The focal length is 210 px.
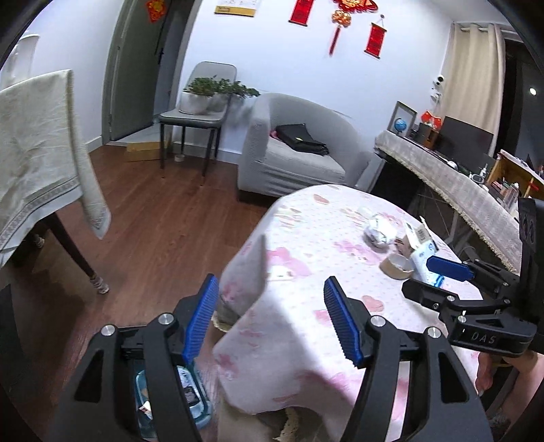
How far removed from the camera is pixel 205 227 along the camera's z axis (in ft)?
3.29

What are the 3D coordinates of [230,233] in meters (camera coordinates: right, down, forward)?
(-0.196, 0.039, 1.016)

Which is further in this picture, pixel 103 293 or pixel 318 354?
pixel 103 293

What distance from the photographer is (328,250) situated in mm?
258

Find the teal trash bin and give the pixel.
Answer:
(190, 391)

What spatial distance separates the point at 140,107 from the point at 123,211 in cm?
180.1

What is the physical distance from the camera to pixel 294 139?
3.905 ft

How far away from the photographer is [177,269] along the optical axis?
2.509 ft

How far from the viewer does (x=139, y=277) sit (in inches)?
26.59

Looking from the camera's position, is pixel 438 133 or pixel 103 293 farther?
pixel 438 133

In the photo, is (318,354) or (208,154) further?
(208,154)

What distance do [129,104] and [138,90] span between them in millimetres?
216

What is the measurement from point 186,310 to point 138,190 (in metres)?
1.30

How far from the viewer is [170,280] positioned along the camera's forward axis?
716 millimetres

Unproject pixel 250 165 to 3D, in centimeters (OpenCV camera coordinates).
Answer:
(-10.5, -31.7, 107.2)

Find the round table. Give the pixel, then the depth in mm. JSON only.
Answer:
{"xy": [299, 339], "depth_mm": 156}

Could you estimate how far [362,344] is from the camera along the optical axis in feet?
0.22

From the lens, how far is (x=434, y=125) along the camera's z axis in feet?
4.13

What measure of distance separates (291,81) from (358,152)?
0.80m
